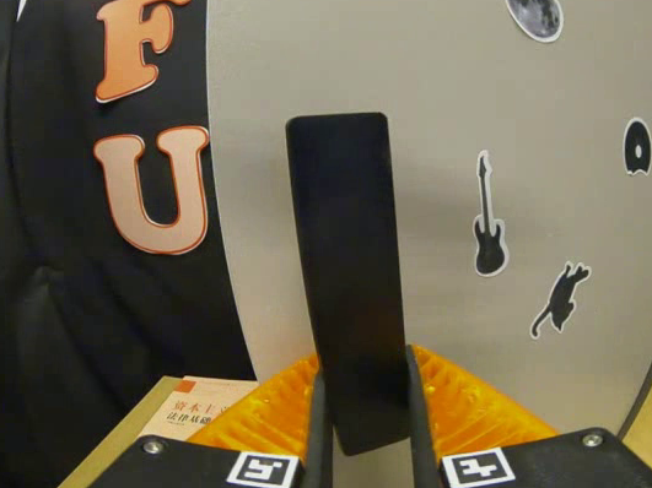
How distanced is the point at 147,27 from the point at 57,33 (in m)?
0.291

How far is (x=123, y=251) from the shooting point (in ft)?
2.700

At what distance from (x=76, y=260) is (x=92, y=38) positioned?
1.934ft

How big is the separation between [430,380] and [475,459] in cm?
5.5

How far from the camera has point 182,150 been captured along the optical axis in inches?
29.10

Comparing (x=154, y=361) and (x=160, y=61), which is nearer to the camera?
(x=160, y=61)

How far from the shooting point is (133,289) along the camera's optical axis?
33.40 inches

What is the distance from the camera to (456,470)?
0.072m

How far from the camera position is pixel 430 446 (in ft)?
0.290

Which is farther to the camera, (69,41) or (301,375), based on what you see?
(69,41)

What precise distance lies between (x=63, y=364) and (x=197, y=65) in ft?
2.769

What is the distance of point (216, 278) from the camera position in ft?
2.662

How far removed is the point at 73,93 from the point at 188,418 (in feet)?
2.601

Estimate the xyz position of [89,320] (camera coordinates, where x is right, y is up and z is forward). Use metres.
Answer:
(-0.583, -0.238, 0.857)

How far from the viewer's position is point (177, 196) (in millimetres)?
769

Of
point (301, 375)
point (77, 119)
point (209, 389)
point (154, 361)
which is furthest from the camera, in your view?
point (154, 361)

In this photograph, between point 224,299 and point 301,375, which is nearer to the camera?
point 301,375

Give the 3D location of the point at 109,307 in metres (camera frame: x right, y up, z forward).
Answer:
(-0.522, -0.193, 0.869)

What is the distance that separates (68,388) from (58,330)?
0.168 metres

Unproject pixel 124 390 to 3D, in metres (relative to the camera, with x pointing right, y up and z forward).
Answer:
(-0.526, -0.455, 0.893)

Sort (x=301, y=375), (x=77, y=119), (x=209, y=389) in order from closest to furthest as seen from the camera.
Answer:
(x=301, y=375)
(x=209, y=389)
(x=77, y=119)

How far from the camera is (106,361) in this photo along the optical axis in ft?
2.877

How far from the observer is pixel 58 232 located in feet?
2.664
